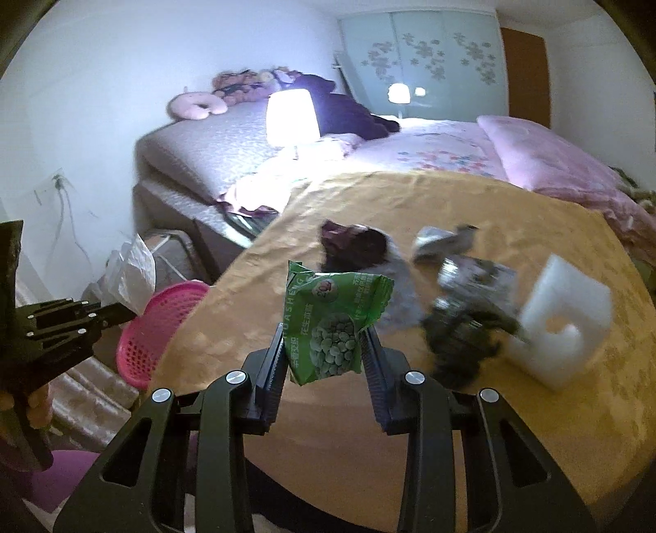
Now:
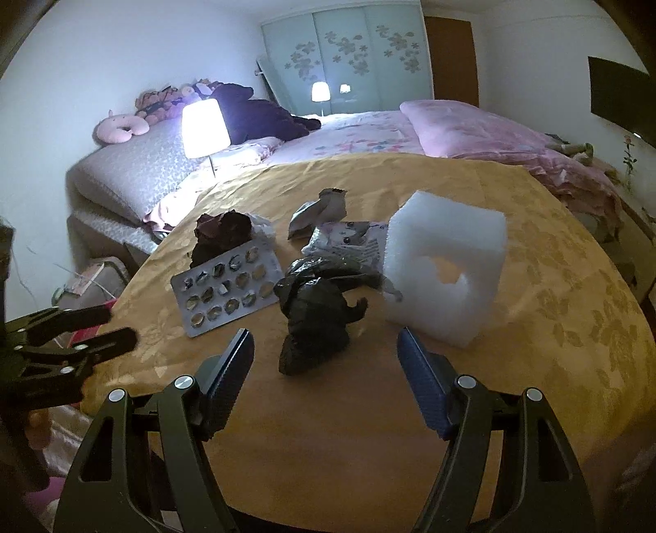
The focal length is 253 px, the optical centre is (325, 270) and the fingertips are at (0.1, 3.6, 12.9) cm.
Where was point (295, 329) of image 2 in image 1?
[447, 364]
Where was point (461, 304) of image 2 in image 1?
[566, 355]
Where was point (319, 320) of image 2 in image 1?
[470, 359]
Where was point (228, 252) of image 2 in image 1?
[364, 271]
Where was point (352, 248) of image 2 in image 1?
[484, 288]
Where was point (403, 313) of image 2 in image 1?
[522, 356]
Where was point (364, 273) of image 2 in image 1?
[503, 319]
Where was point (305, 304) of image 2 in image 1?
[461, 344]
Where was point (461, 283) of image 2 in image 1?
[571, 339]
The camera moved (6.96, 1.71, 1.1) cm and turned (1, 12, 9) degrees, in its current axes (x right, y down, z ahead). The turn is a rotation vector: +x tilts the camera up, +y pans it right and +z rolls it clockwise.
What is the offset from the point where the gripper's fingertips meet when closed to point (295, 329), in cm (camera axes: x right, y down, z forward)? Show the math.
In image 1: (447, 364)
Lens distortion: too large to triangulate
Depth by eye: about 13.5 cm
Right of the camera = (x - centre x) * depth / focal length = (295 - 325) * 13.5 / 253 = -1.6 cm
Down from the camera = (y - centre y) * depth / focal length = (329 - 270) * 13.5 / 253 = 3.1 cm
From the fingertips = (right, down, depth) - fingertips = (-1.6, 3.1, 13.5) - (0.1, 3.6, 12.9) = (-1.7, -0.5, 0.6) cm
Between the fingers? maybe
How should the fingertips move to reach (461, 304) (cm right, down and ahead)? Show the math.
In image 1: (566, 355)
Lens distortion: too large to triangulate
Depth by eye: about 11.8 cm
Right of the camera: about 7.1 cm
Down from the camera: about 1.8 cm
From the fingertips = (right, down, depth) - fingertips = (7.1, 1.8, 11.8) - (0.1, 3.6, 12.9) = (7.0, -1.8, -1.1) cm
Between the fingers? no
